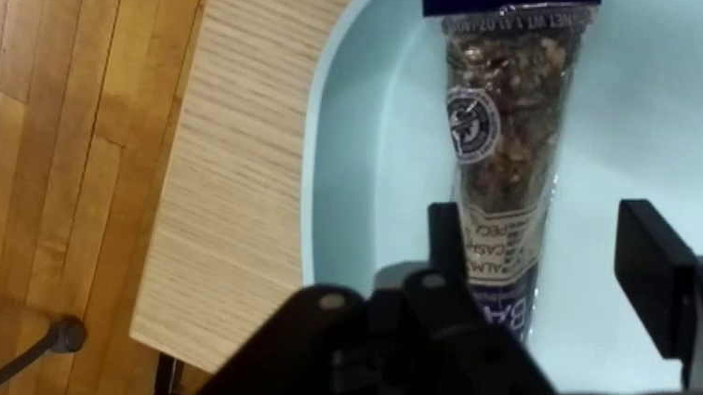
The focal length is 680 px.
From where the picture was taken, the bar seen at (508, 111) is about seven inches away.
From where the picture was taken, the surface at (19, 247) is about fifty-one inches away.
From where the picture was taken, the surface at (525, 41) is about seven inches away.
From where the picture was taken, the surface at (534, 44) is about seven inches away.
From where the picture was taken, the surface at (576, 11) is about six inches away.
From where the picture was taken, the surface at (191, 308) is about eleven inches away.
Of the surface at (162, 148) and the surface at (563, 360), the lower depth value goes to the surface at (563, 360).
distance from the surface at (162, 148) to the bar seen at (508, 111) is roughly forty-one inches
